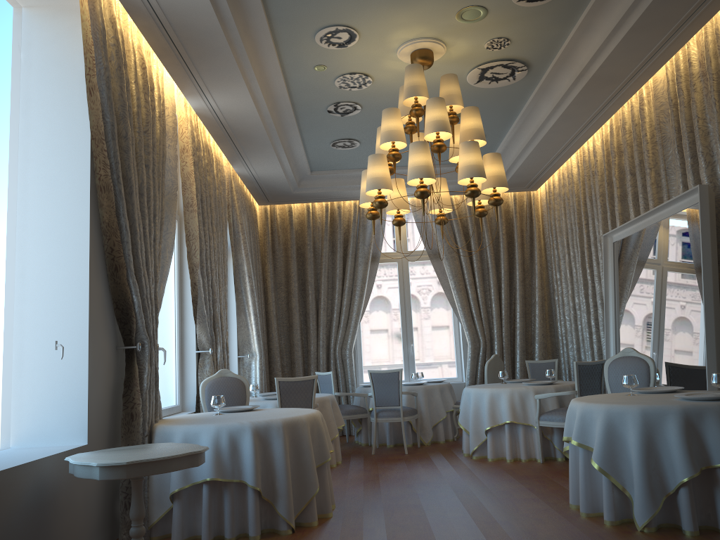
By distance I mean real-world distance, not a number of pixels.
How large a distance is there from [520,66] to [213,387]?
4696 mm

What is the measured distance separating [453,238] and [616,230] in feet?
12.6

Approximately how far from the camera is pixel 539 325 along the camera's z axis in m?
10.7

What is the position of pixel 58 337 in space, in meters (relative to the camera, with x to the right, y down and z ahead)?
(-2.14, 0.48, 4.42)

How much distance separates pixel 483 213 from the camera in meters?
6.31

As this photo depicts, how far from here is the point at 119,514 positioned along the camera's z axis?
4.53 m

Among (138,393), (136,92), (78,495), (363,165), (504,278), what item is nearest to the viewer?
(78,495)

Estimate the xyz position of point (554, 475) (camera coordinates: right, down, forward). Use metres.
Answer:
(1.94, 2.06, 6.24)

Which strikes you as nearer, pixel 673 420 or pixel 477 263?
pixel 673 420

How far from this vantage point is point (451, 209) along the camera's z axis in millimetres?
6609

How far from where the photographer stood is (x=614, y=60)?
620cm

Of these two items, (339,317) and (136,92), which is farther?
(339,317)

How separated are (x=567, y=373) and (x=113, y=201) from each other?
25.9 ft

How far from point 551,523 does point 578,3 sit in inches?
174

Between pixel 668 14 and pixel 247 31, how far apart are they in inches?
146

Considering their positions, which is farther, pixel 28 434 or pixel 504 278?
pixel 504 278

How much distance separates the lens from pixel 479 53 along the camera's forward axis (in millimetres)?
6465

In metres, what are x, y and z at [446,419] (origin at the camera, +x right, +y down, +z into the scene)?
(1.28, 2.21, 9.24)

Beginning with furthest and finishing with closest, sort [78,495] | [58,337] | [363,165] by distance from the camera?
[363,165]
[58,337]
[78,495]

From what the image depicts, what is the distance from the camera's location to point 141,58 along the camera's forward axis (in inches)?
218

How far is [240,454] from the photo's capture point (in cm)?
462

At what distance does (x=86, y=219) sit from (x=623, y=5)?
480cm

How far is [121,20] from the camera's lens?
17.6 ft
